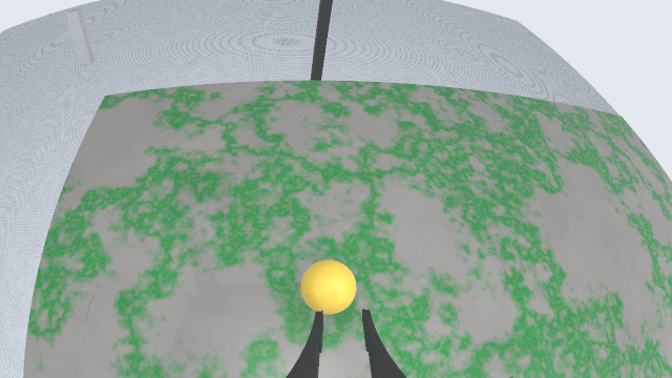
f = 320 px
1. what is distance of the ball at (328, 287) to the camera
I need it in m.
0.20 m
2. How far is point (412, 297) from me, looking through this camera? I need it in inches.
10 in
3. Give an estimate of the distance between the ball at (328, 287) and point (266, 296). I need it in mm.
58 mm
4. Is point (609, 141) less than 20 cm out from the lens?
Nope
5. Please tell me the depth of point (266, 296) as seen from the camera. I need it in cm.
23 cm
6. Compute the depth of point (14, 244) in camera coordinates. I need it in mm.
998 mm
